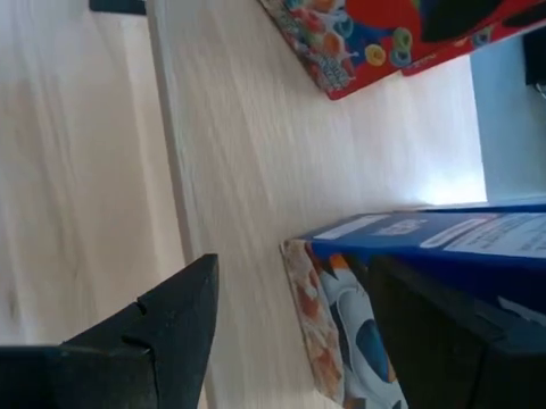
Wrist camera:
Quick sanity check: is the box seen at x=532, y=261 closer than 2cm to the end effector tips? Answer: nope
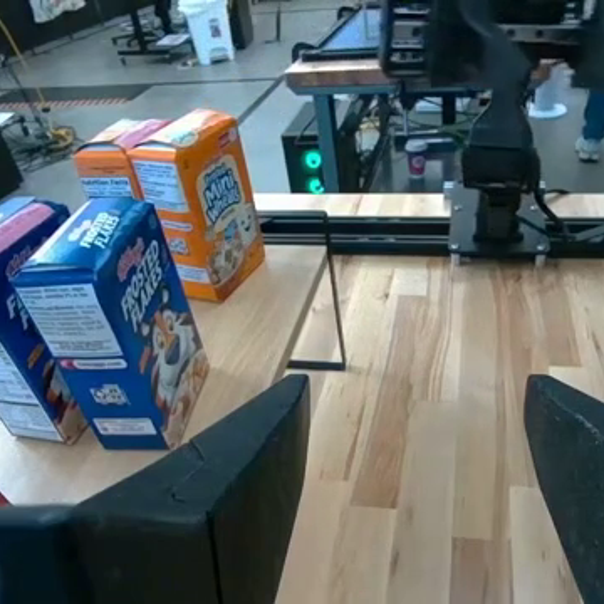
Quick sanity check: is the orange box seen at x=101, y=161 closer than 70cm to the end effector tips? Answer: yep
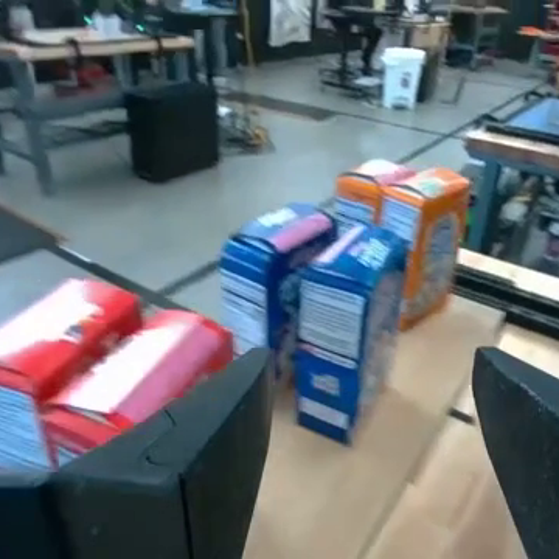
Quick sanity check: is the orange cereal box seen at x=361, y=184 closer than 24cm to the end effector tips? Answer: nope
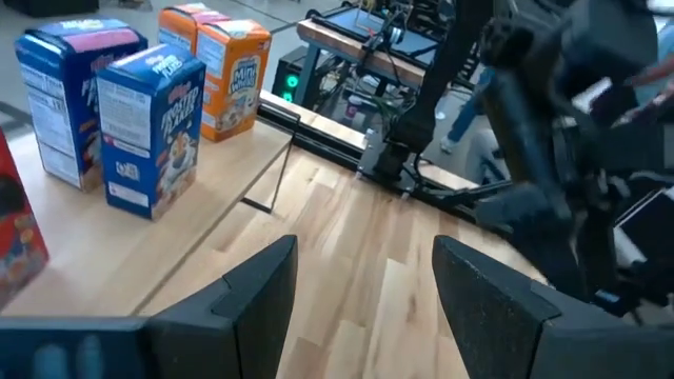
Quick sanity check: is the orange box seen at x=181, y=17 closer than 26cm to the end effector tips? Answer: nope
